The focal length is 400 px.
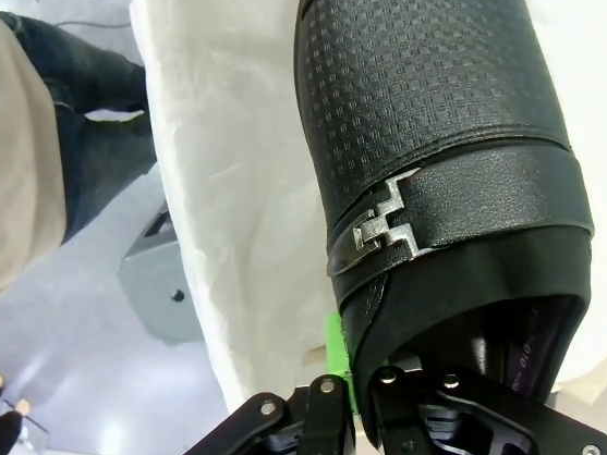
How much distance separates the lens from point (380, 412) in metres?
0.095

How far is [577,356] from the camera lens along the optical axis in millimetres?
205

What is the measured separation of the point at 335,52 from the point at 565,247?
0.092 metres

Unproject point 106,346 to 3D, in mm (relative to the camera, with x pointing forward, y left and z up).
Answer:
(1447, 815, -493)

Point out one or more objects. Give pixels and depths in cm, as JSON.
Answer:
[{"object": "small silver buckle", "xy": [380, 223], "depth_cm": 10.8}]

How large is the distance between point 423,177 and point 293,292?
8.18 inches

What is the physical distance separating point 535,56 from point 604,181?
4.95 inches

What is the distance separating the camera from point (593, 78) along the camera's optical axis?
0.530 ft

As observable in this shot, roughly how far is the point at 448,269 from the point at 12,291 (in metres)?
1.856

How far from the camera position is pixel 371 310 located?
0.363 feet

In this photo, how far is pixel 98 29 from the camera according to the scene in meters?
0.992

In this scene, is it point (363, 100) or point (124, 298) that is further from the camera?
point (124, 298)

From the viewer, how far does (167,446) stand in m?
1.640

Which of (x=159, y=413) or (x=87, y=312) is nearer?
(x=87, y=312)

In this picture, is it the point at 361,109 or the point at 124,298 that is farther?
the point at 124,298

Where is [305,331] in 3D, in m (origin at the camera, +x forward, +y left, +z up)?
(0.301, -0.002, -0.081)

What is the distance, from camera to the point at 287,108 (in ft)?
0.904

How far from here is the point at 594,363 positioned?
0.215 metres
